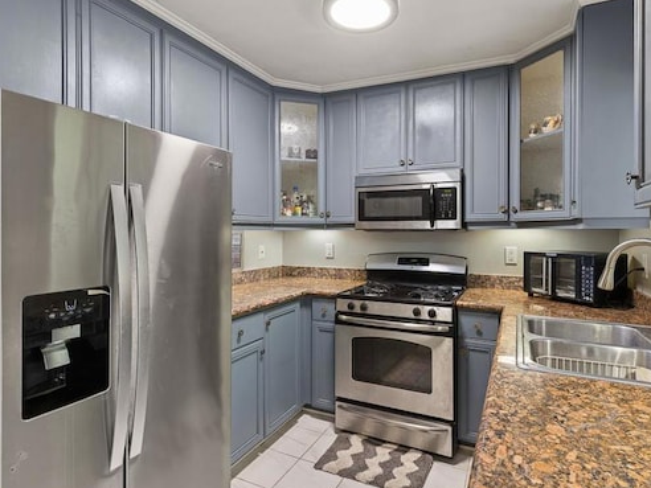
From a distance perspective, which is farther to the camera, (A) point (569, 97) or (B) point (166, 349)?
(A) point (569, 97)

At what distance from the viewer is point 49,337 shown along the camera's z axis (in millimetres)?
1017

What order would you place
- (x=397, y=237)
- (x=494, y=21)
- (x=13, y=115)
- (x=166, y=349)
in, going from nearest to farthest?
(x=13, y=115) → (x=166, y=349) → (x=494, y=21) → (x=397, y=237)

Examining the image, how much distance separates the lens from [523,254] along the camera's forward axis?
8.53 ft

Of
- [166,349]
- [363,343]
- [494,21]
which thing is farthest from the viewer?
[363,343]

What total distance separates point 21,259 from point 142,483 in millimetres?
823

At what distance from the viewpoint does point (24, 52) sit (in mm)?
1361

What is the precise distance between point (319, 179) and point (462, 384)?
1675mm

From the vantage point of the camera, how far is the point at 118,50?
171 centimetres

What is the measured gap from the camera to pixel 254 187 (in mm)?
2643

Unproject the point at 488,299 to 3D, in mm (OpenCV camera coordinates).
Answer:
(989, 334, 2366)

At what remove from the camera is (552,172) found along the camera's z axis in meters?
2.16

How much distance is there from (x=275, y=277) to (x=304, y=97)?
1459 mm

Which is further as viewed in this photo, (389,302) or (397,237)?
(397,237)

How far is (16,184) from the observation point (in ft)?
3.03

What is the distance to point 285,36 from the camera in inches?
84.8

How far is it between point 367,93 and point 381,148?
417 millimetres

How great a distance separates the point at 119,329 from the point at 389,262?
2.12m

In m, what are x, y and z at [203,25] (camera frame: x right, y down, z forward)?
(-0.64, -1.15, 2.05)

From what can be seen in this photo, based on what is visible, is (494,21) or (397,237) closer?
(494,21)

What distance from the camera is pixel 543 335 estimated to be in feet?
5.79

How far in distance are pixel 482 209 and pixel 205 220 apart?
1771 millimetres

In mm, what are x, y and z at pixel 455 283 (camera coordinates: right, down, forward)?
(925, 279, 2774)
